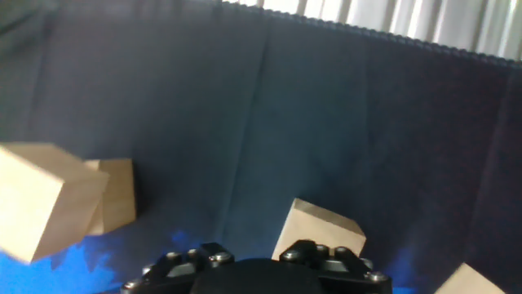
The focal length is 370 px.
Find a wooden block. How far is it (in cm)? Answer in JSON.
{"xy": [51, 188], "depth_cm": 24.5}
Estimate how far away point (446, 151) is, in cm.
32.6
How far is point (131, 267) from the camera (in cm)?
35.7
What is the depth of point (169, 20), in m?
0.357
